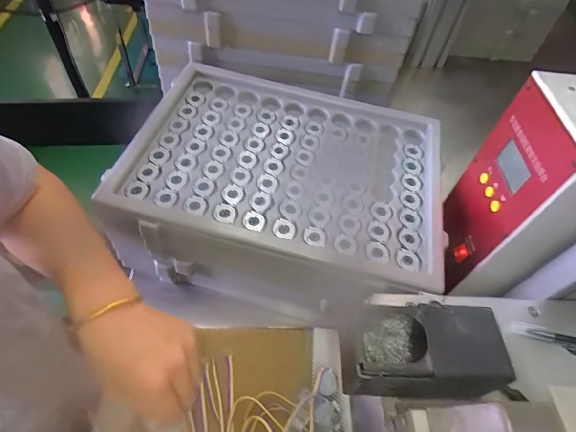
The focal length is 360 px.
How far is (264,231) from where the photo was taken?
15.93 inches

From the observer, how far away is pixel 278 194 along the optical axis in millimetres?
443

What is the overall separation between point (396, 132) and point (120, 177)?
391 mm

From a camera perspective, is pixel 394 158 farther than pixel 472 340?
Yes

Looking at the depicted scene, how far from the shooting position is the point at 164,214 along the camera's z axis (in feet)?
1.307

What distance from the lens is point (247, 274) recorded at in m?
0.441

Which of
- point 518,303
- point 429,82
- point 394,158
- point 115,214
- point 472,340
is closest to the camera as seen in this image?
point 472,340

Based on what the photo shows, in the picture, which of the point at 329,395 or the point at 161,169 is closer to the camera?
the point at 329,395

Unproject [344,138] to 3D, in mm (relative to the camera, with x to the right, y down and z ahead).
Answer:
(82, -113, 526)

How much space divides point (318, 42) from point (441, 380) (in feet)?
1.597

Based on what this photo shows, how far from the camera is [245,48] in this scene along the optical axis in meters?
0.570

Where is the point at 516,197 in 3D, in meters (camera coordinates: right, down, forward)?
(0.229, -0.018, 0.359)

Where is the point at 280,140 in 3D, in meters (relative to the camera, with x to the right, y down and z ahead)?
(-0.011, -0.104, 0.498)

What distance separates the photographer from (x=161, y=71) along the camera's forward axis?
1.985 feet

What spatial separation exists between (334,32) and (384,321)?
0.440 m

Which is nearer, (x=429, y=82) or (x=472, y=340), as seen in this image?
(x=472, y=340)

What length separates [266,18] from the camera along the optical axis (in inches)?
20.64

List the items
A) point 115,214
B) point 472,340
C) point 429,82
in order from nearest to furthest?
1. point 472,340
2. point 115,214
3. point 429,82

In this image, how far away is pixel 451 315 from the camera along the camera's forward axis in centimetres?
27.6

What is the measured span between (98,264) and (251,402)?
0.209m

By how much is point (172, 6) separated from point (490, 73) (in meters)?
0.784

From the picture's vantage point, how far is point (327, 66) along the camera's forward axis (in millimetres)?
578

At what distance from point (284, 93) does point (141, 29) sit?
1980 millimetres
